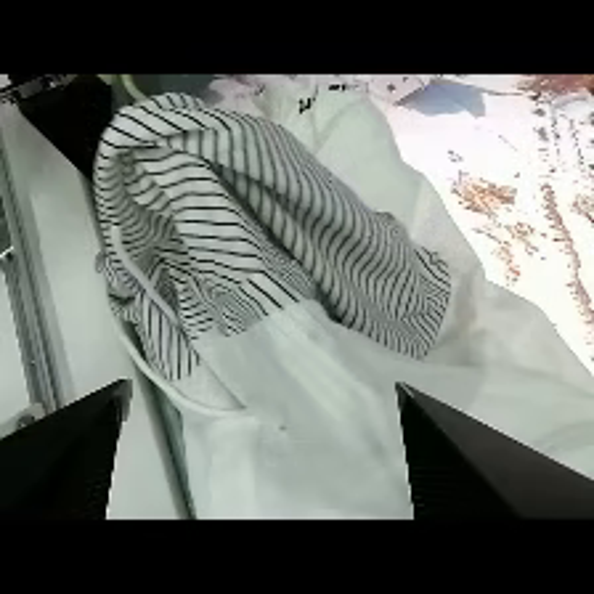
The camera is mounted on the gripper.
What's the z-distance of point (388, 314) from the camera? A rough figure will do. It's roughly 0.38 m from the lens.
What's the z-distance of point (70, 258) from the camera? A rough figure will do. It's roughly 0.58 m from the lens.
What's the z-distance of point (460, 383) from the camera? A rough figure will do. It's roughly 0.37 m from the lens.
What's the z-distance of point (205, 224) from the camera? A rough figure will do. It's roughly 0.29 m from the lens.
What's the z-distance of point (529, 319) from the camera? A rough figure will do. It's roughly 0.38 m from the lens.
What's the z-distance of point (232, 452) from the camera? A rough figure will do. It's roughly 0.42 m from the lens.
